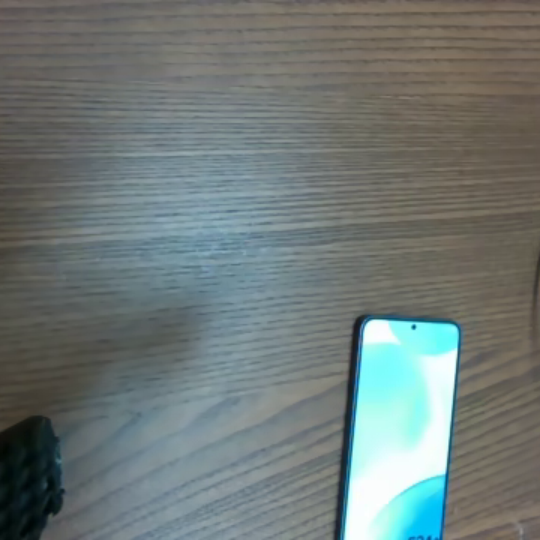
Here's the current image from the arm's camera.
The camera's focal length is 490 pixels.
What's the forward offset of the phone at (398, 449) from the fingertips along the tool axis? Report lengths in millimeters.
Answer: 154 millimeters
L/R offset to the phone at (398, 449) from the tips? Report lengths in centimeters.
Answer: right by 6.6 centimeters
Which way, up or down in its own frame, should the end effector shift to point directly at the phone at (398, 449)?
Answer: down
